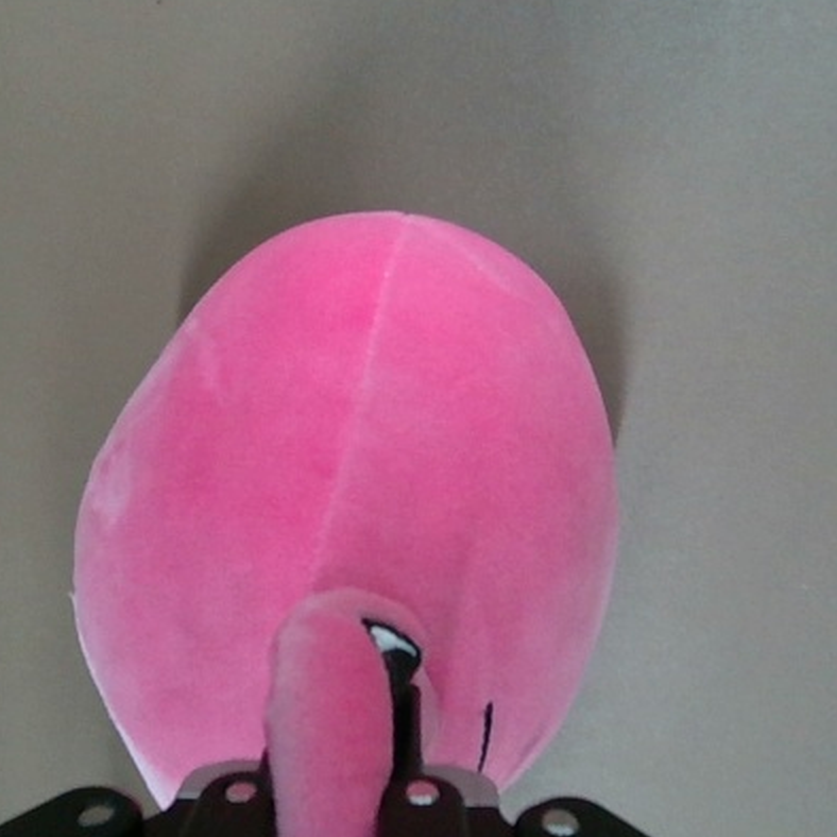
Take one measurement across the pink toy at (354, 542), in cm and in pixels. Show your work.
Actual size ≈ 13.8 cm
Edge pixels: (146, 780), (562, 308)
Size in pixels = sqrt((562 - 146)^2 + (780 - 308)^2) = 629 px
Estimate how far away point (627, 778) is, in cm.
31.2
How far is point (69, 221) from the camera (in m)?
0.282
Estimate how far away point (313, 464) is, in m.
0.163
